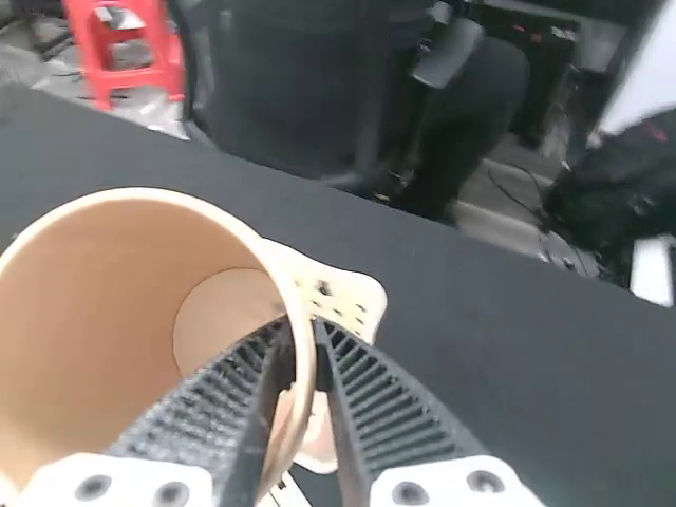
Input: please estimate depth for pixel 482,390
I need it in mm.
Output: About 386 mm.
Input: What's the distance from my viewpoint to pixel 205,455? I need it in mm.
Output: That's 83 mm.
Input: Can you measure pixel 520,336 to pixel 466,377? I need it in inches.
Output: Roughly 2.5 in in a straight line.
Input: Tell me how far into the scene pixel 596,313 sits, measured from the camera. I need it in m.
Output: It's about 0.423 m away.
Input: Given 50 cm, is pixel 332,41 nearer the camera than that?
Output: No.
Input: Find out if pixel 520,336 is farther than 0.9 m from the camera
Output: No.
